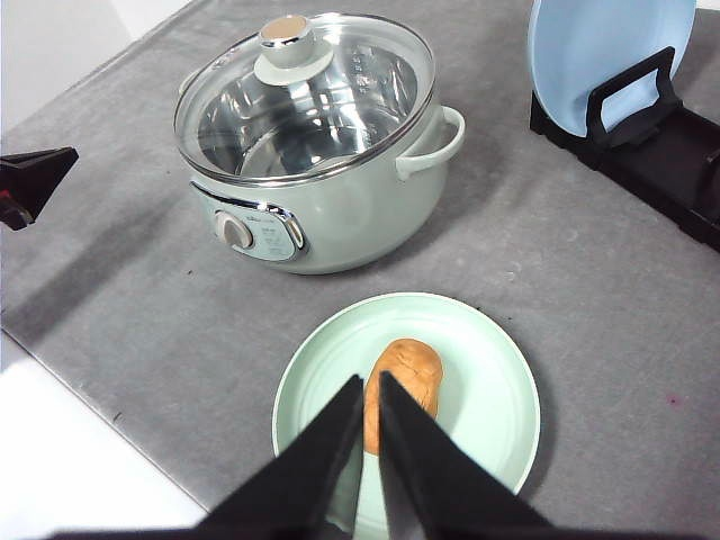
(1) Who's closer to the camera, the spot at (153, 141) or the spot at (647, 163)?
Solution: The spot at (647, 163).
(2) What distance separates the spot at (682, 32) from the camera?
Solution: Around 51.0 centimeters.
(3) Estimate how far from the lens the spot at (618, 407) is.
Solution: Around 37.6 centimeters.
(4) In this image, is the spot at (63, 254) over 80 centimeters away from the camera? (yes/no)
Solution: No.
(5) Distance of the spot at (442, 231) from the lens?
Solution: Around 50.5 centimeters.
(6) What's the camera's distance to the spot at (206, 433)?
Solution: Around 42.1 centimeters.
